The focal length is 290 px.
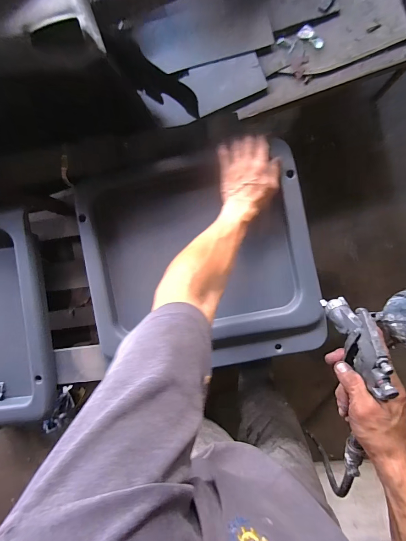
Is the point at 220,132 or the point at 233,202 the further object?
the point at 220,132

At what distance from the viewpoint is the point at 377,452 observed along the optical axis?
0.31 meters

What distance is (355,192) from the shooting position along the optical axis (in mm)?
1085

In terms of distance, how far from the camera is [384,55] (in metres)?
0.89

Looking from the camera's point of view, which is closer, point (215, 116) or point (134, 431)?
point (134, 431)

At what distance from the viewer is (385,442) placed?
0.31 metres

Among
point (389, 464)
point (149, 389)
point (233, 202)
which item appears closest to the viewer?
point (149, 389)

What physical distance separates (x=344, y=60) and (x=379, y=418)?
1018 mm

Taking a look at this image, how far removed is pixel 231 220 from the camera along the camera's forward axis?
1.446 feet

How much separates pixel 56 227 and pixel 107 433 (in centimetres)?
94.1

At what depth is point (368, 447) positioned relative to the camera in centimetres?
31.8

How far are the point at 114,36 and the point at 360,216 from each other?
971 mm

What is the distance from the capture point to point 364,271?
1.11m

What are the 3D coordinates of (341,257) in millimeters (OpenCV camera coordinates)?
(535, -51, 1130)

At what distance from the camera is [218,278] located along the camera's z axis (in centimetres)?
36.6

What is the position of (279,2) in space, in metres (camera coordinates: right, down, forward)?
(0.229, -0.805, 0.874)

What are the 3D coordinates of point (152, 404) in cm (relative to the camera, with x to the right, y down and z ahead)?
(-3.4, 9.0, 19.5)

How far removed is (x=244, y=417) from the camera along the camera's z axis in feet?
2.43

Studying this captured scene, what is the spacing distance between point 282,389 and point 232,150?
30.08 inches

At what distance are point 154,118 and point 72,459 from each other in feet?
3.04

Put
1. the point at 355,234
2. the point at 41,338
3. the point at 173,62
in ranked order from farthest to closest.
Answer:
1. the point at 355,234
2. the point at 173,62
3. the point at 41,338

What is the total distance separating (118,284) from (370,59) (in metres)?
1.01
